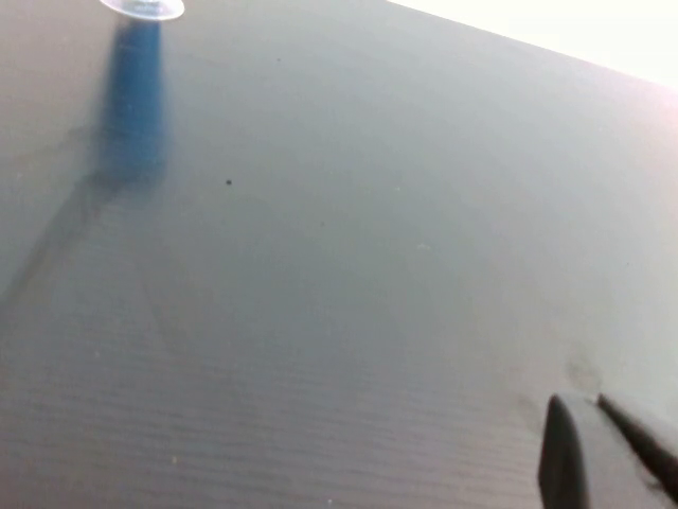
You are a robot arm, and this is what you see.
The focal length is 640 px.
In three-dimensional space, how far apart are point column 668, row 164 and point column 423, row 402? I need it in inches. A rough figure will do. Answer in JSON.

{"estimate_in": 12}

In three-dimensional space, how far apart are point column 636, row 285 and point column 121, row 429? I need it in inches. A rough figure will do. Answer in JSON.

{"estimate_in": 10}

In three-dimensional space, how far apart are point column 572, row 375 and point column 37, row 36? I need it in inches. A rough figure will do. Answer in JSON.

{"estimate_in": 12}

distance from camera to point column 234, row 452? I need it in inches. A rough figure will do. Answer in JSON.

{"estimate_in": 7}

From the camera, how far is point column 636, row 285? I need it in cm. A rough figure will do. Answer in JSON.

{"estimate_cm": 31}

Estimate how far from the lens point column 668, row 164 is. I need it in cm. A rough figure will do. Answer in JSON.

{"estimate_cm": 43}

